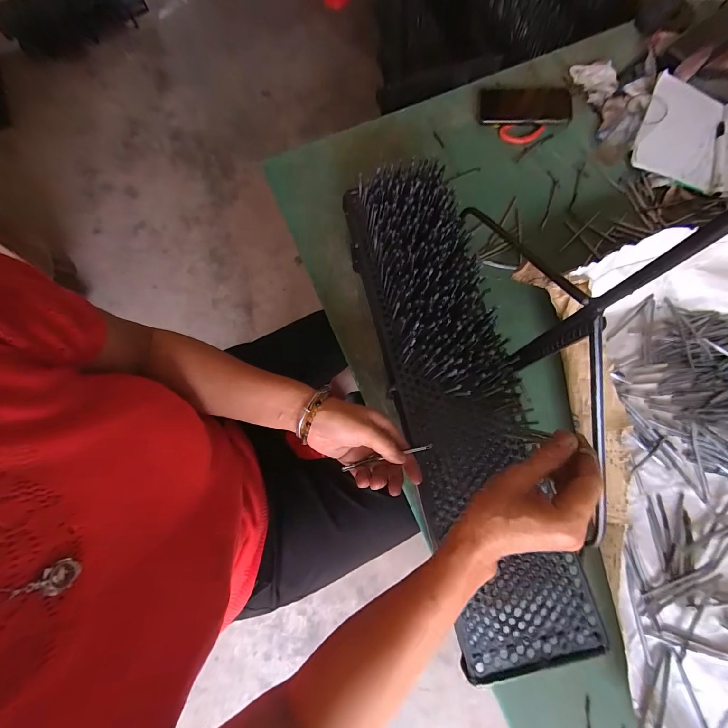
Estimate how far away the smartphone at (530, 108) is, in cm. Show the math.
Opposite edges: (478, 107), (572, 106)
True size across the view ~ 16.9 cm
Apparent size = sqrt((572 - 478)**2 + (107 - 106)**2) = 94 px
Focal length ~ 310 px
Distance from the camera = focal length * true size / apparent size = 310 * 16.9 / 94 = 55.7 cm
